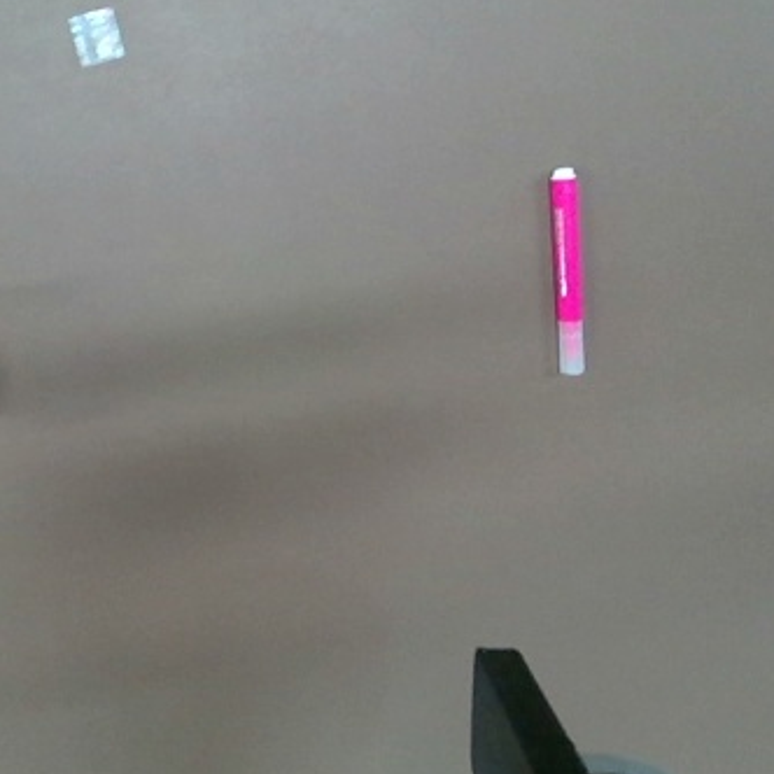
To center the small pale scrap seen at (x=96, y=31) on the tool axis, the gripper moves 8.9 centimetres left and 20.2 centimetres up.
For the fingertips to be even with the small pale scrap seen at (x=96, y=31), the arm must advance 38.2 centimetres.
